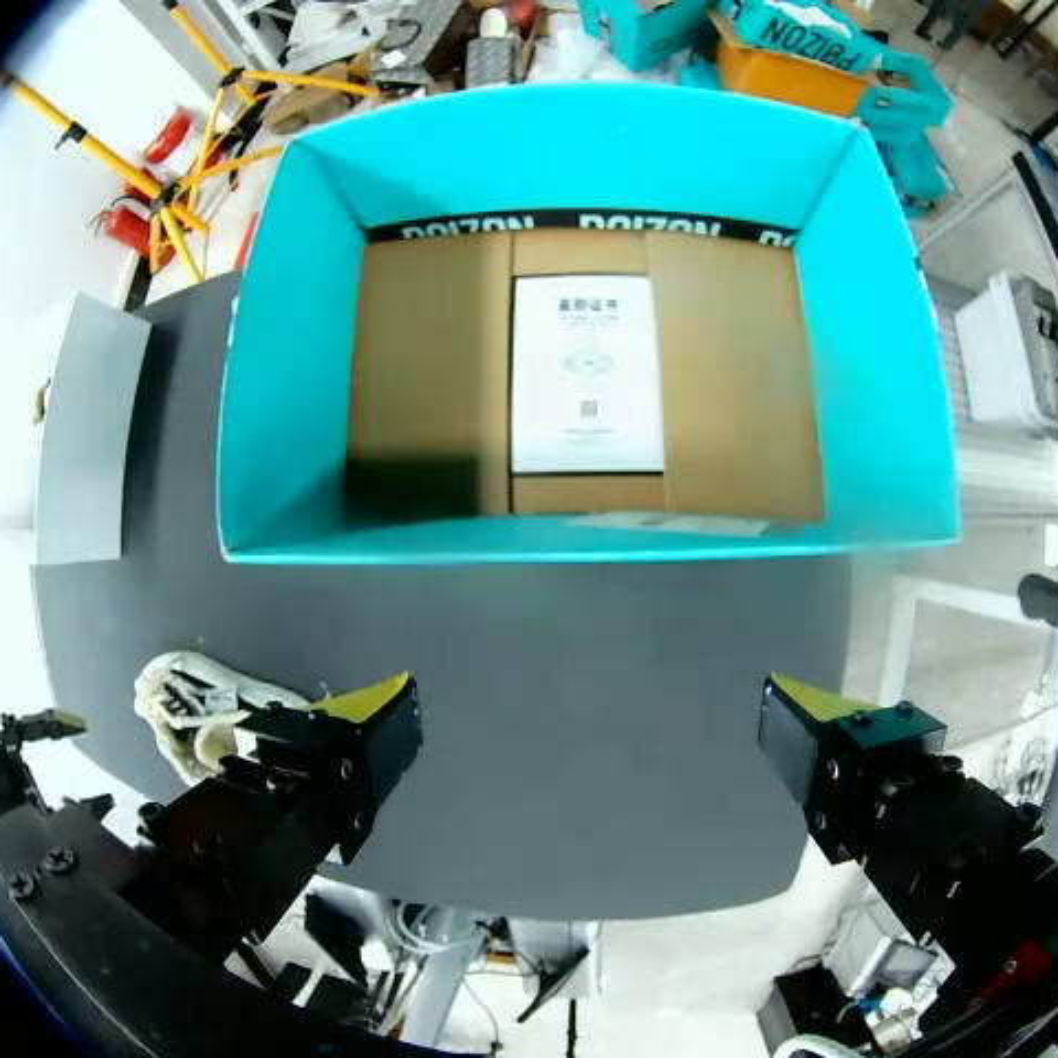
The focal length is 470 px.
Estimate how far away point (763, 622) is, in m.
0.35
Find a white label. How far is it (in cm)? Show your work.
Pixel: (585, 375)
Edges: (512, 374), (657, 374)
Apparent size = 657 − 512 = 145 px
Physical size ≈ 11.2 cm
Distance = focal length × physical size / apparent size = 470 × 11.2 / 145 = 36.3 cm
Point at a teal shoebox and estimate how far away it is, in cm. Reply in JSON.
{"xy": [644, 153], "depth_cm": 24.7}
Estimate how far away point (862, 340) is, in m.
0.26
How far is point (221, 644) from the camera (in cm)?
34.4
